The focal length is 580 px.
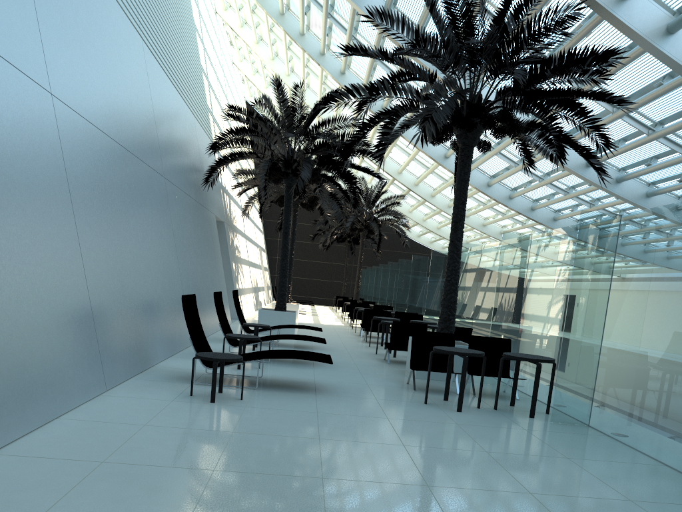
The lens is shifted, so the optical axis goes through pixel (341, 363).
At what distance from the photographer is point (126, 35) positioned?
32.1 ft

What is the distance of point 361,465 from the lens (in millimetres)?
4869

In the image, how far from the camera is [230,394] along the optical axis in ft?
23.8

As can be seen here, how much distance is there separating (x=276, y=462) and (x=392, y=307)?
1798 cm

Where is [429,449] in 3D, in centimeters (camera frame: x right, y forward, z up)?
(85, 556, -82)

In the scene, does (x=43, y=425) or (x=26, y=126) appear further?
(x=26, y=126)

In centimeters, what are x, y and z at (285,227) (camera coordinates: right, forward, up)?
(-151, 1575, 370)

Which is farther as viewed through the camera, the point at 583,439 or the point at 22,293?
the point at 583,439

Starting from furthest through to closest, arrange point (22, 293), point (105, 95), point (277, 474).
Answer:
point (105, 95) → point (22, 293) → point (277, 474)

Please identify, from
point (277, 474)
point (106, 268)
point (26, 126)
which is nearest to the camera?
point (277, 474)

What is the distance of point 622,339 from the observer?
6.82 meters

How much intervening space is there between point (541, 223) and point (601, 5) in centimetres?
1309

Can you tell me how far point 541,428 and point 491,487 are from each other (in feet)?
8.89

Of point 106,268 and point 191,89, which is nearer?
point 106,268

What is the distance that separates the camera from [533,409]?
7575 millimetres

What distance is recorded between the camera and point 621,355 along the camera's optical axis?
682 cm

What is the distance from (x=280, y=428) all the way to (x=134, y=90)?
7.19 meters

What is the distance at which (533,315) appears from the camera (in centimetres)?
951

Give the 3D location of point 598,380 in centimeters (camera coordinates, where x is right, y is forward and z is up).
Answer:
(323, 728, -20)

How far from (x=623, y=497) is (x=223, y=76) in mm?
26139

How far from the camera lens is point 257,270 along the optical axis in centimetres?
3009

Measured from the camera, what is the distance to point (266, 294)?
35361 mm

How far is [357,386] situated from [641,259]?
4.12m
